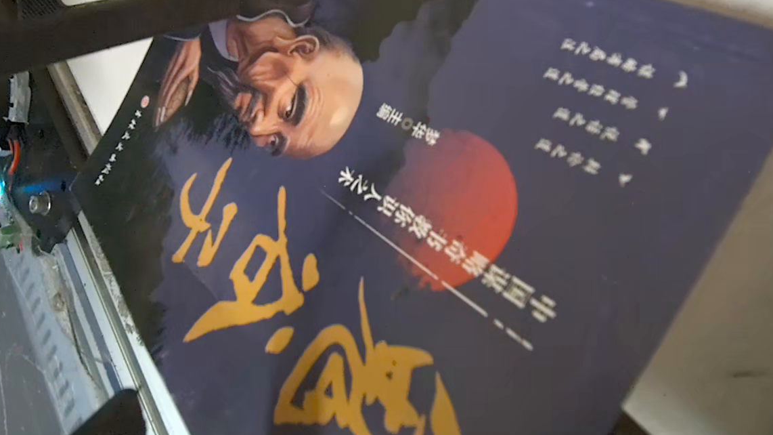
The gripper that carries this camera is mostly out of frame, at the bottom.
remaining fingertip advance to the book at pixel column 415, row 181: 4.0 centimeters
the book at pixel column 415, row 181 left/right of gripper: right
